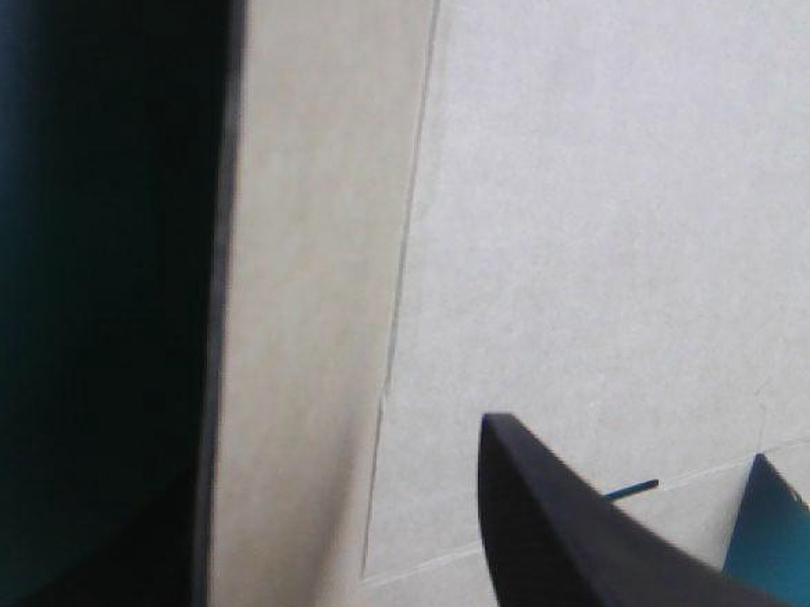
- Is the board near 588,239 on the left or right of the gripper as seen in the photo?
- right
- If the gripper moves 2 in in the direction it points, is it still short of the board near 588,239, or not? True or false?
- true
